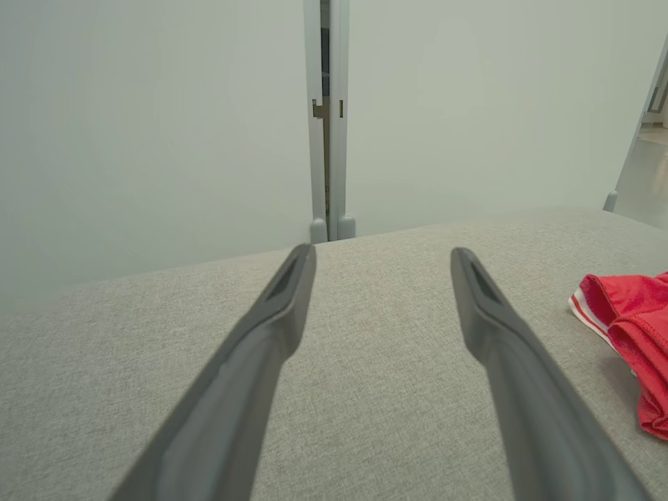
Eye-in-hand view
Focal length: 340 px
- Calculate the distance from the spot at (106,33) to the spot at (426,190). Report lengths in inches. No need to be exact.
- 28 inches
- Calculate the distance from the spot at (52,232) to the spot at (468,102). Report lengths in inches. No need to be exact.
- 36 inches
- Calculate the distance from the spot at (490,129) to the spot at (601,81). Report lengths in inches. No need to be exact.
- 16 inches
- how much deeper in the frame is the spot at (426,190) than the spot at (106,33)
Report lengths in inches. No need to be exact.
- 13 inches
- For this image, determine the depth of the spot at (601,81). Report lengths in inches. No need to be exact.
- 34 inches
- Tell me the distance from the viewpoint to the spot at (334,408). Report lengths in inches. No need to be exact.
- 8 inches
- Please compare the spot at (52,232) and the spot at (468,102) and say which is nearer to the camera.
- the spot at (52,232)
